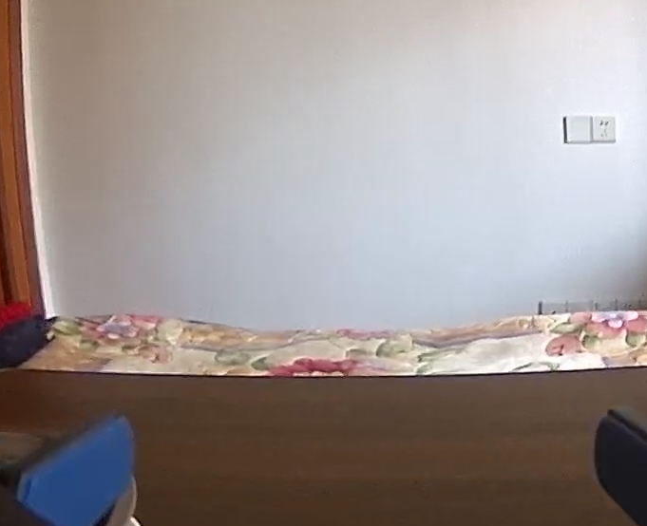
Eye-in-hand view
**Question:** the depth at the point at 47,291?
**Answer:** Approximately 2.45 m.

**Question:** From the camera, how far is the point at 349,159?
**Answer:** Approximately 2.18 m.

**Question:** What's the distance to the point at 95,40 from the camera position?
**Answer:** Approximately 2.26 m.

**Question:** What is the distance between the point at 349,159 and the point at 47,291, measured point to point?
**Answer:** Approximately 1.21 m.

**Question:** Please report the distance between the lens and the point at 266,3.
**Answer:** Approximately 2.13 m.

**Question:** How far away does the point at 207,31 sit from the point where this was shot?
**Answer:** Approximately 2.18 m.

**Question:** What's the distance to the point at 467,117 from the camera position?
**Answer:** Approximately 2.09 m.

